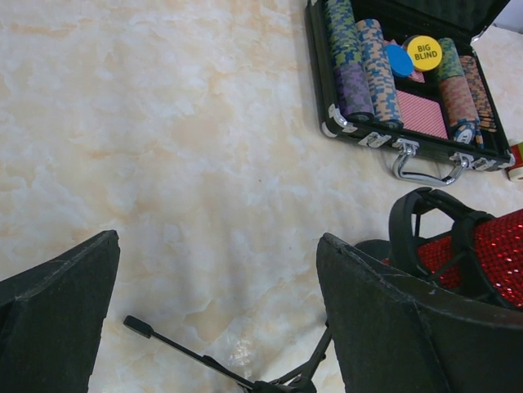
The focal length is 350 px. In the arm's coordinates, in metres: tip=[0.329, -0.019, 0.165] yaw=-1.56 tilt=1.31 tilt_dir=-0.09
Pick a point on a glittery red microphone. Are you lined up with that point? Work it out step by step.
Glittery red microphone: at (515, 237)
Going straight down, the gripper lands at: (149, 294)
Error right in the picture ≈ 0.115 m
Error up in the picture ≈ 0.000 m
Picture right, in the arm's axes = (cos(yaw), sin(yaw)) = (cos(-1.56), sin(-1.56)) = (0.011, -1.000)
Picture up, in the arm's axes = (-sin(yaw), cos(yaw)) = (1.000, 0.011)
Move = error right × picture right + error up × picture up = 0.115 × (0.011, -1.000) + 0.000 × (1.000, 0.011) = (0.001, -0.115) m
Target = tip + move = (0.329, -0.019) + (0.001, -0.115) = (0.330, -0.134) m
Distance to move = √(0.001² + (-0.115)²) = 0.115 m
Lined up (within 0.02 m)? 0.115 ≥ 0.02, so no
